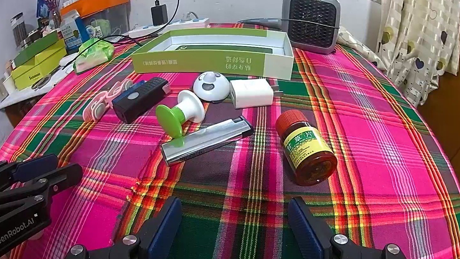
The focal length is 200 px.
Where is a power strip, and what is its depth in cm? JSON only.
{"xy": [143, 31], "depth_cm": 46.6}
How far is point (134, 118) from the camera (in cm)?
18.4
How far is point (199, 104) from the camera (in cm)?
15.9
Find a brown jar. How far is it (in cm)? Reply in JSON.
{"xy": [311, 159], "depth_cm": 11.3}
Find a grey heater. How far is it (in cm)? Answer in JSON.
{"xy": [300, 5], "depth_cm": 27.6}
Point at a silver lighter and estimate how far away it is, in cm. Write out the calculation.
Pixel: (216, 136)
Edges: (163, 156), (249, 123)
Size in the image = sqrt((249 - 163)**2 + (156 - 123)**2) = 92 px
Physical size ~ 7.5 cm
Depth = focal length * physical size / size in the image = 200 * 7.5 / 92 = 16.3 cm
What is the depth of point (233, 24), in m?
0.519
